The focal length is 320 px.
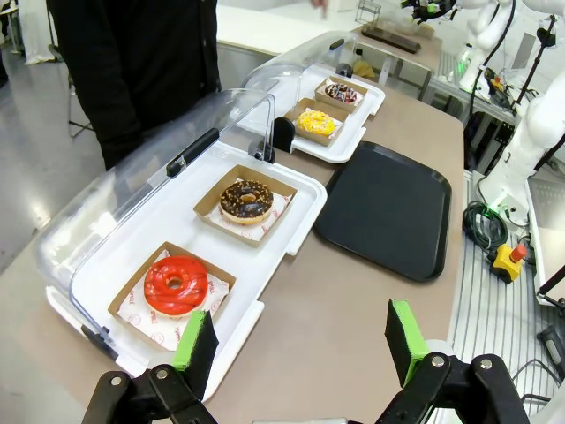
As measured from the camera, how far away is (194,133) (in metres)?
0.432

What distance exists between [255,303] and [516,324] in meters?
0.583

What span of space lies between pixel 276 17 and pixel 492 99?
43.97 inches

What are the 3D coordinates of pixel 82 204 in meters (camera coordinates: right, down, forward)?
(-0.244, -0.029, 0.323)

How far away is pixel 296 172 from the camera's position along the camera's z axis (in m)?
0.610

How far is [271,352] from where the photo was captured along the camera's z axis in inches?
16.15

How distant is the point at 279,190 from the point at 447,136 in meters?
0.609

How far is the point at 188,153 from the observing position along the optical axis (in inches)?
15.13

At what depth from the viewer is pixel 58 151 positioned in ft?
5.378

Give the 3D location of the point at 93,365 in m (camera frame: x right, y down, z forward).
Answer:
(-0.269, 0.188, 0.353)

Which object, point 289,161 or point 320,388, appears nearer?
point 320,388

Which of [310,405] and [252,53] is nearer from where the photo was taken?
[310,405]

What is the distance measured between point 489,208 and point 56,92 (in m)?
3.162

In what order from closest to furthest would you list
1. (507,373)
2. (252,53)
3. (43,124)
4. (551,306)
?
(507,373) < (551,306) < (252,53) < (43,124)

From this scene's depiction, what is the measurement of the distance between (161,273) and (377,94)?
2.662 feet

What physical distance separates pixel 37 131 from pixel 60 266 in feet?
7.600

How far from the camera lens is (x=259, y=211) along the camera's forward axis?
1.723ft

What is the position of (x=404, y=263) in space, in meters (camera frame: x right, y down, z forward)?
(0.203, 0.061, 0.532)

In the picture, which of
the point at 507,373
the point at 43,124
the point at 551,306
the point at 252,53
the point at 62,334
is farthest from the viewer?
the point at 43,124

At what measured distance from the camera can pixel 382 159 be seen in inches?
28.19

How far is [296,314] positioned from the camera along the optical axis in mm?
451

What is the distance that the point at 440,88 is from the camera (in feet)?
3.875

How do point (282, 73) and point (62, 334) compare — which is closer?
point (62, 334)
